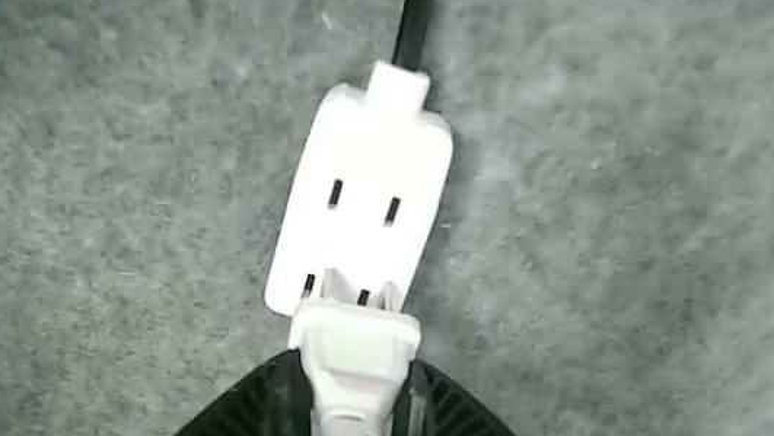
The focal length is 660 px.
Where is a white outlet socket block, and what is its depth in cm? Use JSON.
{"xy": [369, 183], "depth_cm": 13.6}
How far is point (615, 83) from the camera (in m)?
0.140
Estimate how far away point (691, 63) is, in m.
0.136
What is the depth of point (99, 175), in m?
0.158
